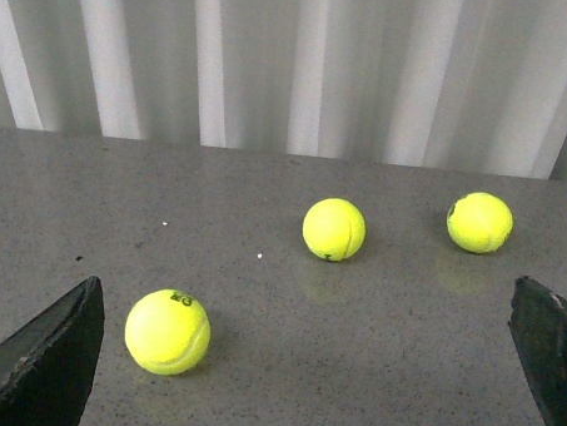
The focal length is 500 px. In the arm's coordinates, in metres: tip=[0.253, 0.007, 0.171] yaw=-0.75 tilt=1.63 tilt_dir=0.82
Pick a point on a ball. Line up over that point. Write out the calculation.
Ball: at (167, 327)
Where the gripper would land: below the picture
Gap right in the picture ≈ -0.072 m
Gap up in the picture ≈ 0.209 m
Picture right, in the arm's axes = (cos(yaw), sin(yaw)) = (cos(-0.75), sin(-0.75)) = (0.732, -0.682)
Picture up, in the arm's axes = (-sin(yaw), cos(yaw)) = (0.682, 0.732)
Move = gap right * picture right + gap up * picture up = -0.072 * (0.732, -0.682) + 0.209 * (0.682, 0.732) = (0.090, 0.202) m
Goal = tip + move = (0.253, 0.007) + (0.090, 0.202) = (0.343, 0.209) m
Distance to move = sqrt(0.090^2 + 0.202^2) = 0.221 m
Already lined up (within 0.02 m)? 0.221 >= 0.02, so no
